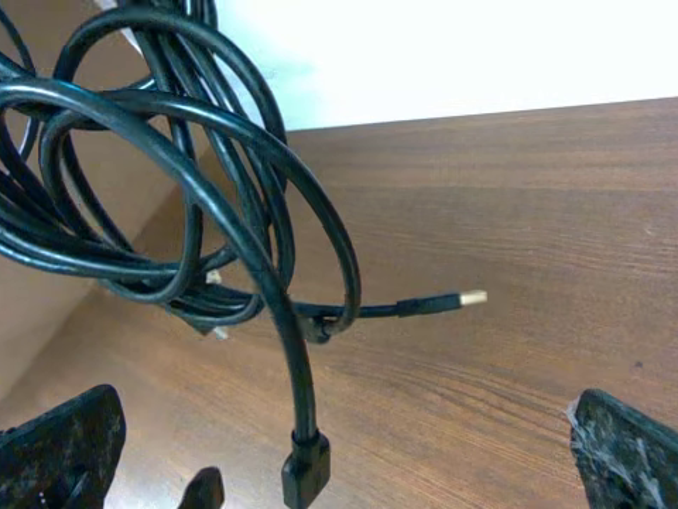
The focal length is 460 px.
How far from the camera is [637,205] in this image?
1.482 ft

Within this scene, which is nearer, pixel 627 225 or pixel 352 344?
pixel 627 225

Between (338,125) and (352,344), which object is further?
(338,125)

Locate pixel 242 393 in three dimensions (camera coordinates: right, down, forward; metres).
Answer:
(-0.116, 0.168, 0.556)

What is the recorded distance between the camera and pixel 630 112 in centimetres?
52.9

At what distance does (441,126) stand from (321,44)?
228 mm

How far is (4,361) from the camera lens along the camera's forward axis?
2.707 feet

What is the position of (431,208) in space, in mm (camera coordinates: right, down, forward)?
(121, -60, 595)

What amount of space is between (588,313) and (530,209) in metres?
0.147

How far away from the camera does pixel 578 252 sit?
453 millimetres

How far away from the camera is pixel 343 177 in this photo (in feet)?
2.419

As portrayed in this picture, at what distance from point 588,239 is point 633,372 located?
0.144m

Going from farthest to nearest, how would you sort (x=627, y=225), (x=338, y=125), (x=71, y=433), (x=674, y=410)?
(x=338, y=125) → (x=627, y=225) → (x=674, y=410) → (x=71, y=433)

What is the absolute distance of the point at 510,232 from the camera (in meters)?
0.509

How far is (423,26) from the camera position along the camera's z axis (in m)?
0.600

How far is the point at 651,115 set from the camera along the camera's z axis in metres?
0.512

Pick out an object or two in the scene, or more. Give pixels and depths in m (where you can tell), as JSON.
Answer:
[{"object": "gold-tipped connector", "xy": [469, 300]}, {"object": "table", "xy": [608, 212], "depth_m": 0.464}]

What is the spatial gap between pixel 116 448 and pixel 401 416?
0.378 metres
